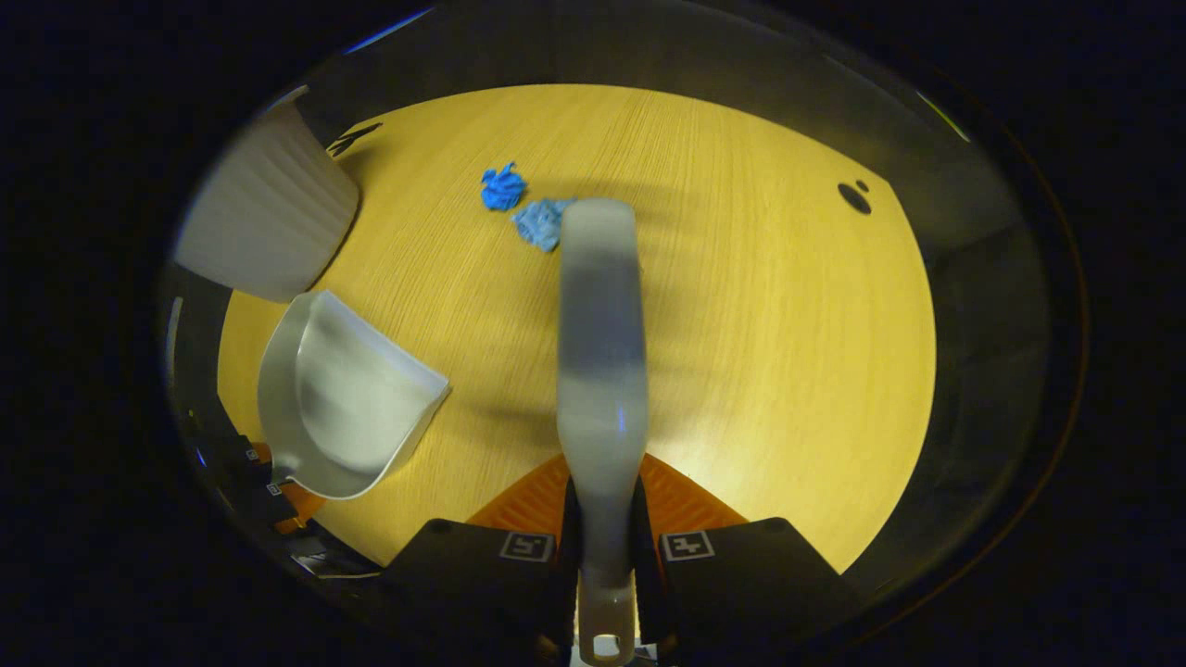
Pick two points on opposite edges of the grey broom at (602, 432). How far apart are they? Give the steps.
True size ≈ 3.1 cm
Edges: (559, 432), (646, 432)
Size in the image = 646 − 559 = 87 px
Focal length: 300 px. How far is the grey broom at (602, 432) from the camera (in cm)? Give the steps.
Distance = focal length × true size / size in the image = 300 × 3.1 / 87 = 10.7 cm
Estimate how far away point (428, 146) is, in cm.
22.8
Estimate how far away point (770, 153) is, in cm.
21.3
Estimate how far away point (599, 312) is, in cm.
10.6
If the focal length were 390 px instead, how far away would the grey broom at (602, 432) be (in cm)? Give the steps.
Distance = focal length × true size / size in the image = 390 × 3.1 / 87 = 13.9 cm
